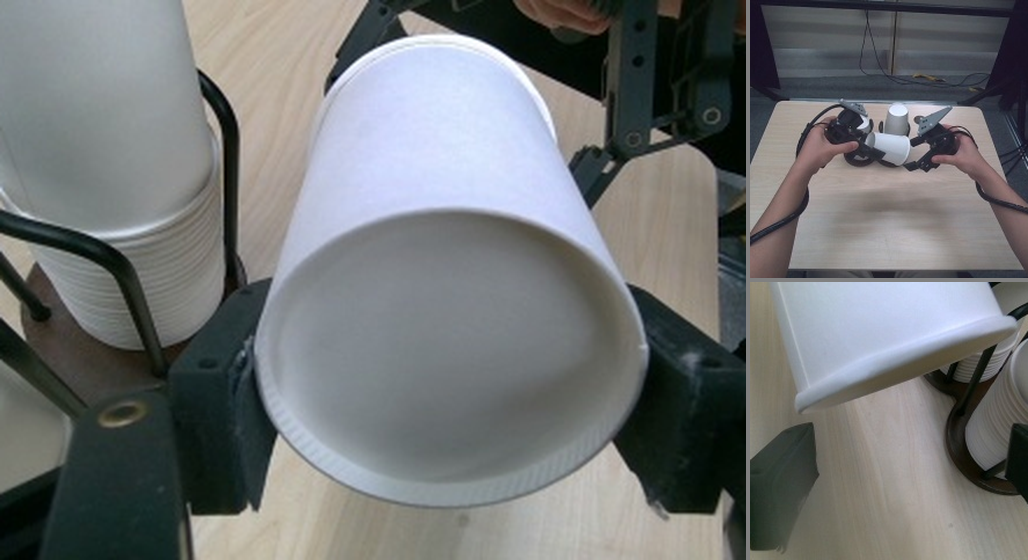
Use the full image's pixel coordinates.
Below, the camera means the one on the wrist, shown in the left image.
<question>The point at (x=248, y=120) or the white paper cup at (x=441, y=281), farther from camera? Tell me briefly.</question>
<answer>The point at (x=248, y=120) is further.</answer>
<question>I'd like to know which is nearer the camera: the point at (x=493, y=99) or the point at (x=94, y=110). Tell me briefly.</question>
<answer>Pretty sure it's the point at (x=493, y=99).</answer>
<question>How far from the camera would you say the point at (x=439, y=223) is? Measure in inches. Tell me briefly.</question>
<answer>Somewhere near 2.6 inches.</answer>
<question>Checking: how far is the point at (x=255, y=444) from my camera right now? Measure in inches. Tell me briefly.</question>
<answer>Around 3.1 inches.</answer>
